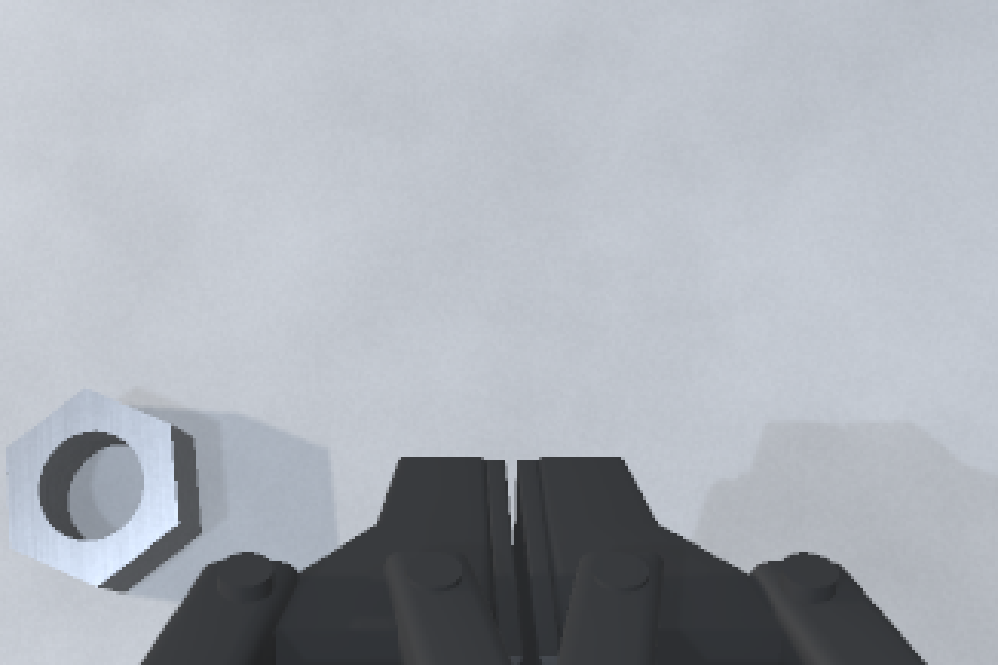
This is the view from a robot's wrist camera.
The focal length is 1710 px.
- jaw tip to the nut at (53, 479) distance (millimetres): 119
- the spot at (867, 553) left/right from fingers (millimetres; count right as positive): 57
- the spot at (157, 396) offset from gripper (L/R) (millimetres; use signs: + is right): -49
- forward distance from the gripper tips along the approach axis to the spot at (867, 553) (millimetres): 71
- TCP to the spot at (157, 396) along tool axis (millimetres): 100
